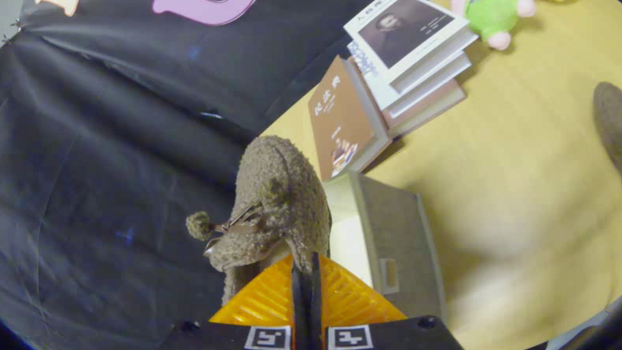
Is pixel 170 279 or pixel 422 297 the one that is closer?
pixel 422 297

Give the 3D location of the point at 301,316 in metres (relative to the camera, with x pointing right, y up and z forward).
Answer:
(-0.004, -0.064, 0.087)

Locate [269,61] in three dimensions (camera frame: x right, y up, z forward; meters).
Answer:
(-0.140, 0.437, 0.784)

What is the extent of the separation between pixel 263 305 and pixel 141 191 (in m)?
0.766

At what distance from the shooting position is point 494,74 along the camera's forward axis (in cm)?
31.2

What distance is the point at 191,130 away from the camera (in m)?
0.823

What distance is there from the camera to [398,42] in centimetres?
34.5

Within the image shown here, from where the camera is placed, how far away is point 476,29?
0.290 metres

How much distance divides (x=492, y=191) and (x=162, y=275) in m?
0.831

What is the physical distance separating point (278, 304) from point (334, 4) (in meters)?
0.823

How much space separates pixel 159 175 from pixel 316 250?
0.757 m

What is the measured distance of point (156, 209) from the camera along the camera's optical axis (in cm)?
68.4

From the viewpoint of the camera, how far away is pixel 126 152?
67.0 cm

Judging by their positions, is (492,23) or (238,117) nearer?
(492,23)

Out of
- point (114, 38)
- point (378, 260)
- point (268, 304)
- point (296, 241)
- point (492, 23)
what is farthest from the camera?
point (114, 38)

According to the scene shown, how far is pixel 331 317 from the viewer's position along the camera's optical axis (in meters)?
0.085

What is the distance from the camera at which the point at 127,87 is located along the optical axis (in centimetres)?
69.4
